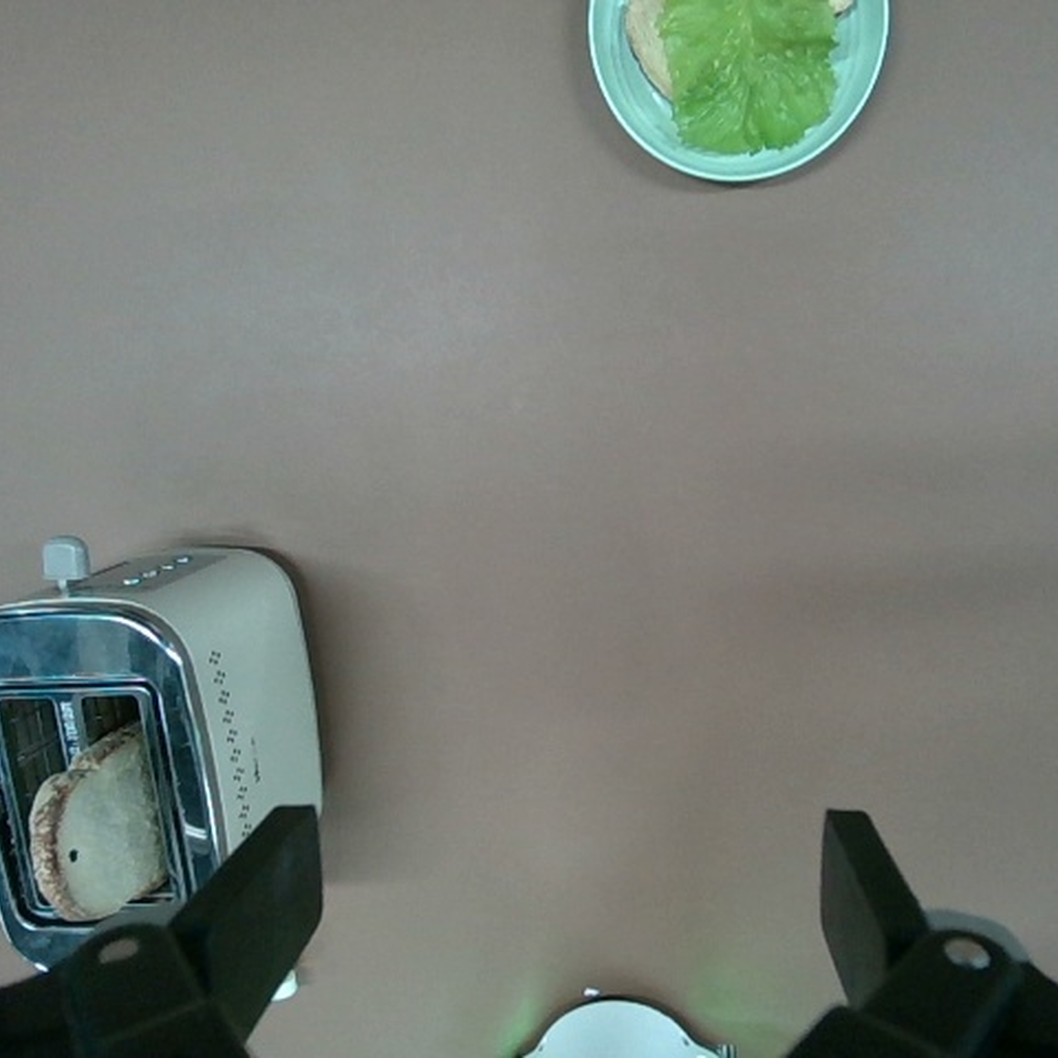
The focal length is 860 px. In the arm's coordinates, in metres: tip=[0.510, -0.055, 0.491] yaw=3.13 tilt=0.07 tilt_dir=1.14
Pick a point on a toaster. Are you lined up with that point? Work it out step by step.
Toaster: pixel (179, 644)
Spot straight below the gripper: (630, 519)
Gap right in the picture ≈ -0.266 m
Gap up in the picture ≈ -0.049 m
Picture right, in the arm's axes = (cos(yaw), sin(yaw)) = (cos(3.13), sin(3.13)) = (-1.000, 0.012)
Picture up, in the arm's axes = (-sin(yaw), cos(yaw)) = (-0.012, -1.000)
Move = gap right × picture right + gap up × picture up = -0.266 × (-1.000, 0.012) + (-0.049) × (-0.012, -1.000) = (0.267, 0.046) m
Goal = tip + move = (0.510, -0.055) + (0.267, 0.046) = (0.777, -0.009) m
Distance to move = √(0.267² + 0.046²) = 0.271 m
Lined up (within 0.02 m)? 0.271 ≥ 0.02, so no
